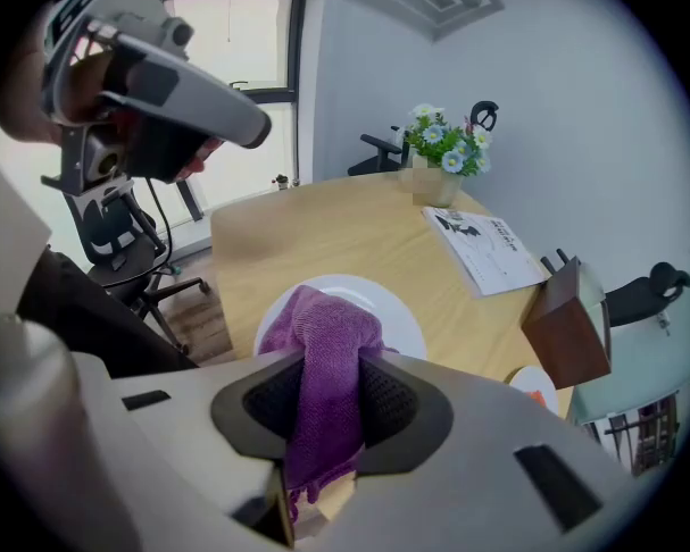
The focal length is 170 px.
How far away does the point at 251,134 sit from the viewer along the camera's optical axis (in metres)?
0.07

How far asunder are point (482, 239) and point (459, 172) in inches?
5.27

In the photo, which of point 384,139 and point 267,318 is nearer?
point 267,318

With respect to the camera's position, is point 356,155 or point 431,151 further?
point 356,155

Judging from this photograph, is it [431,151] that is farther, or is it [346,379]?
[431,151]

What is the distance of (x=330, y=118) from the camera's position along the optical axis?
916mm

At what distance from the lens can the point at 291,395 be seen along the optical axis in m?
0.08

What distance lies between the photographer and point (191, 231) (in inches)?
41.28

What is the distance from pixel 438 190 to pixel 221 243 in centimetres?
39.0

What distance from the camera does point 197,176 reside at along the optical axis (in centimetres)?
93.7

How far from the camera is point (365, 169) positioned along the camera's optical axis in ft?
3.69

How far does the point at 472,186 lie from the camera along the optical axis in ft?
3.59

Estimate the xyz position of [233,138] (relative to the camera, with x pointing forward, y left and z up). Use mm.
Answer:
(66, 60, 75)

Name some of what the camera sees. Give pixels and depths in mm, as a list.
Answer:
- white plate [379,302]: 178 mm
- purple cloth [327,371]: 85 mm

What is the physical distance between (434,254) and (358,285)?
14.0 cm

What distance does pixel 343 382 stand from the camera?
0.09 meters

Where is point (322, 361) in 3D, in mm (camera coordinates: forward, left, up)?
(85, 12, -45)

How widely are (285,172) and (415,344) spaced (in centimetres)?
164.9
